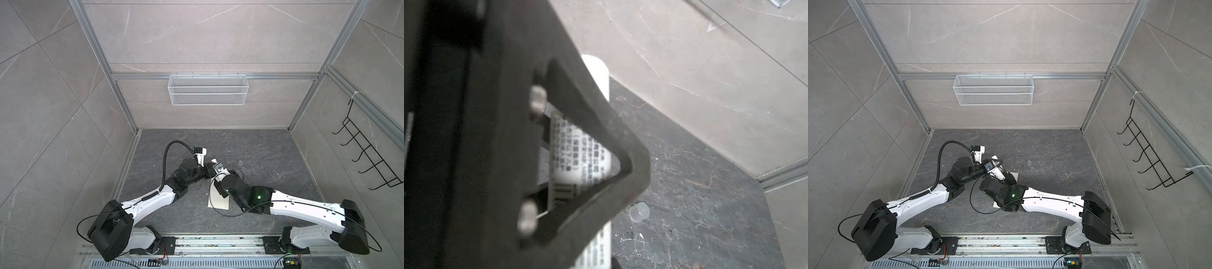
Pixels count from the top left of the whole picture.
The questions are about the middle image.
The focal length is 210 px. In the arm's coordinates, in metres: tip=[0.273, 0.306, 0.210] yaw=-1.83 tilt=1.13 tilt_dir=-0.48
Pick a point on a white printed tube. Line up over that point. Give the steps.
White printed tube: at (577, 162)
Where the gripper would land: (576, 264)
Error right in the picture ≈ -0.016 m
Error up in the picture ≈ 0.025 m
Picture right, in the arm's axes = (cos(yaw), sin(yaw)) = (cos(-1.83), sin(-1.83)) = (-0.256, -0.967)
Picture up, in the arm's axes = (-sin(yaw), cos(yaw)) = (0.967, -0.256)
Move = error right × picture right + error up × picture up = -0.016 × (-0.256, -0.967) + 0.025 × (0.967, -0.256) = (0.028, 0.009) m
Goal = tip + move = (0.273, 0.306) + (0.028, 0.009) = (0.301, 0.315) m
Distance to move = √(0.028² + 0.009²) = 0.029 m
Lined up before the move (within 0.02 m)? 0.029 ≥ 0.02, so no
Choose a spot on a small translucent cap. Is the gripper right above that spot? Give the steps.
Small translucent cap: at (639, 212)
Where the gripper would land: (576, 264)
Error right in the picture ≈ 0.197 m
Error up in the picture ≈ 0.102 m
Picture right, in the arm's axes = (cos(yaw), sin(yaw)) = (cos(-1.83), sin(-1.83)) = (-0.256, -0.967)
Picture up, in the arm's axes = (-sin(yaw), cos(yaw)) = (0.967, -0.256)
Move = error right × picture right + error up × picture up = 0.197 × (-0.256, -0.967) + 0.102 × (0.967, -0.256) = (0.048, -0.217) m
Goal = tip + move = (0.273, 0.306) + (0.048, -0.217) = (0.321, 0.089) m
Distance to move = √(0.048² + (-0.217)²) = 0.222 m
Lined up (within 0.02 m)? 0.222 ≥ 0.02, so no
